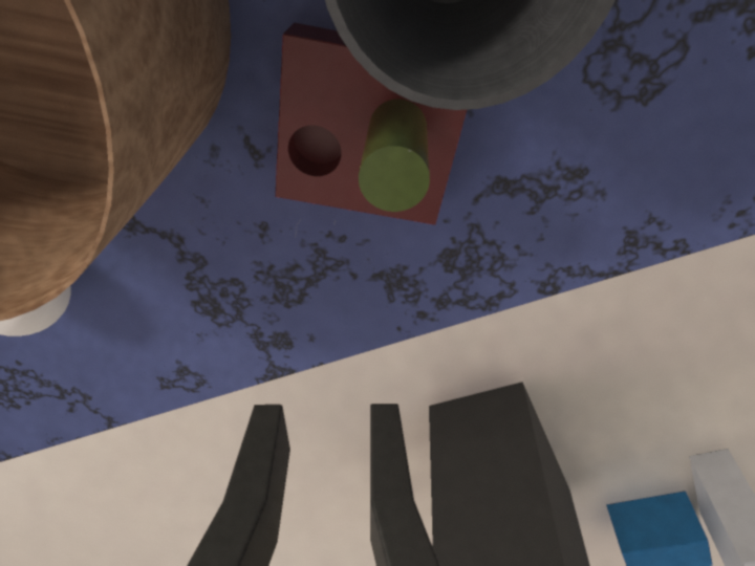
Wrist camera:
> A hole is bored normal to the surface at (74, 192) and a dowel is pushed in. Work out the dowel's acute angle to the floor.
2 deg
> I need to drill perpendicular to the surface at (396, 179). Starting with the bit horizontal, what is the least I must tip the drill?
90 deg
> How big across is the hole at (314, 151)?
2.7 cm
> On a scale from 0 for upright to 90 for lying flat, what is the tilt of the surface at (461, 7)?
7 deg
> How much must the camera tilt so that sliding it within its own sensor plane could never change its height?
37 deg
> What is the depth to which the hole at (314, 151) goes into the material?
1.6 cm
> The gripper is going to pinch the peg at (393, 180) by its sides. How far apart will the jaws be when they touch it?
2.8 cm
